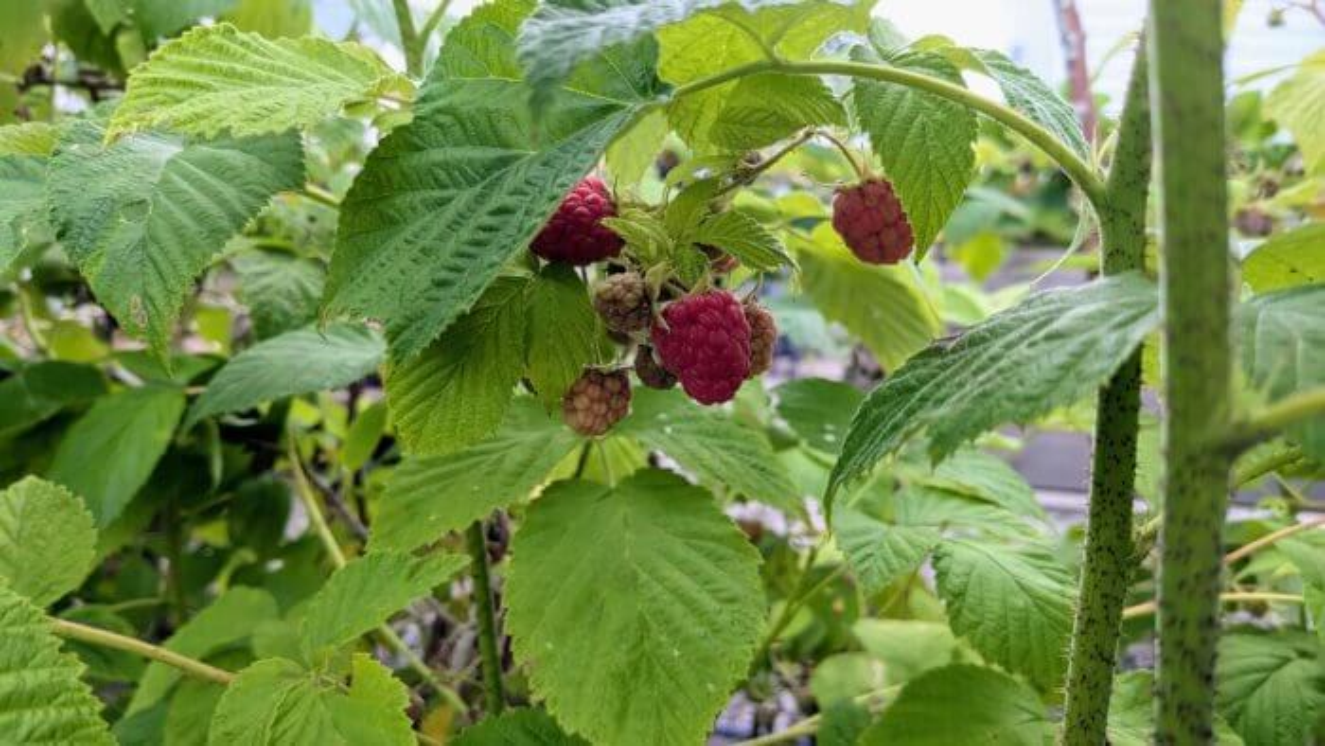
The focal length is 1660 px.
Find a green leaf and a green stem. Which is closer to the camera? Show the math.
Green leaf: at (1004, 370), depth ≈ 27.4 cm
Green stem: at (926, 86), depth ≈ 30.8 cm
Compare the depths: 27.4 < 30.8
Closer to the camera: green leaf
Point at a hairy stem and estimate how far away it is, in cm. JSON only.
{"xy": [485, 620], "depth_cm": 43.2}
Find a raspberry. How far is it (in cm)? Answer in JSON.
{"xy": [705, 345], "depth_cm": 34.1}
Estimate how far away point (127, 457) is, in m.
0.48
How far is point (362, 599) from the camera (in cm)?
37.2
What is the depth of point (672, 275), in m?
0.35
